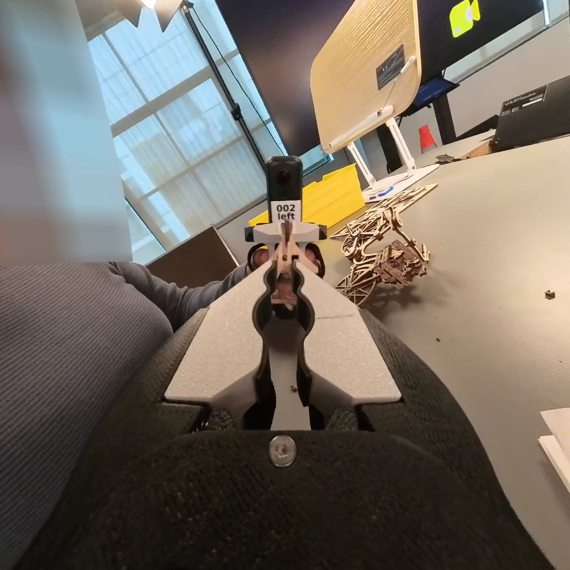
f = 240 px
Prompt: The yellow bin near 327,194: more than 300 mm from the lens or not?
Response: yes

Prompt: I'd like the distance from the camera to the wooden bicycle model near 382,256. Answer in millimeters.
Response: 241

Prompt: For this photo, is the spot at pixel 563,297 or the spot at pixel 228,61 closer to the camera?
Response: spot at pixel 563,297

Prompt: Give the depth of the spot at pixel 299,71 relative to the camera. Answer in millimeters.
Response: 1329

Prompt: Please report the distance between the lens and the spot at pixel 363,214. Answer in millimeters.
Response: 531

